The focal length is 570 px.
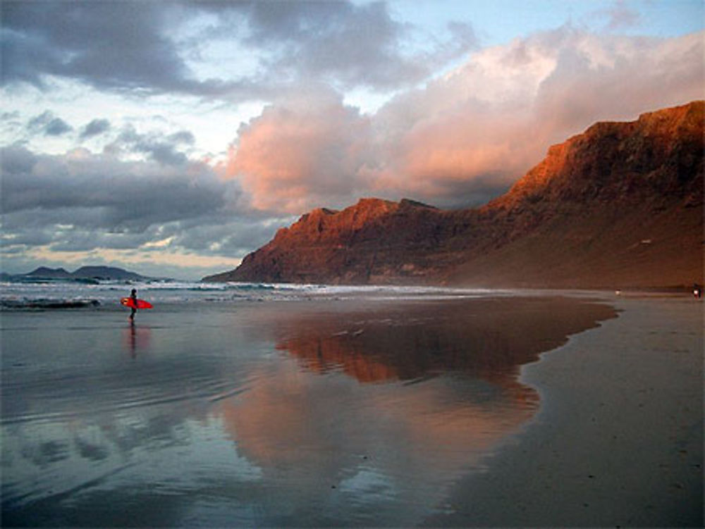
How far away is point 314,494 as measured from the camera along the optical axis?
16.7ft

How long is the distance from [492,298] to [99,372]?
147 feet

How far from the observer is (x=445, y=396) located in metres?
9.19

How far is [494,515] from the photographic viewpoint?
4.62m

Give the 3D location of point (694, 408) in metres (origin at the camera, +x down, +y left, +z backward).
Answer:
(1.99, -4.73, -7.93)

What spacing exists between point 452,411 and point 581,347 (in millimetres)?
8469

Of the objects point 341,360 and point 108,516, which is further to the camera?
point 341,360

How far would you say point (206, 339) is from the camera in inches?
687

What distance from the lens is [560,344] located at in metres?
16.1

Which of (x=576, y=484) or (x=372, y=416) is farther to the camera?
(x=372, y=416)

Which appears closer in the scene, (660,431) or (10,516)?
(10,516)

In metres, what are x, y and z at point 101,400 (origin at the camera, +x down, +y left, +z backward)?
(2.11, 3.90, -8.89)

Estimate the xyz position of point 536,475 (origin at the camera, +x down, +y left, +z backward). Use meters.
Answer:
(2.02, -1.75, -5.45)

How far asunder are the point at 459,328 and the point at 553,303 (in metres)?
24.0

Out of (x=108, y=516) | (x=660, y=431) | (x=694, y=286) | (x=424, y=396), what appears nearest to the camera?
(x=108, y=516)

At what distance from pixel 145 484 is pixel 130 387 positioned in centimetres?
495

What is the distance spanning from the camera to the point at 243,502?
16.2 ft

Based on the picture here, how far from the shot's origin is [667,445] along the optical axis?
6281 millimetres

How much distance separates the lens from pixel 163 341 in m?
17.0

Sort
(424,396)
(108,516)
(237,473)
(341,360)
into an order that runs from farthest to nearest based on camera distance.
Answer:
(341,360) → (424,396) → (237,473) → (108,516)

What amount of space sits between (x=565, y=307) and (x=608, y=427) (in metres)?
31.1

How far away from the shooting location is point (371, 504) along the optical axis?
4.89 m

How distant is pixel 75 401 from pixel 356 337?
10392mm
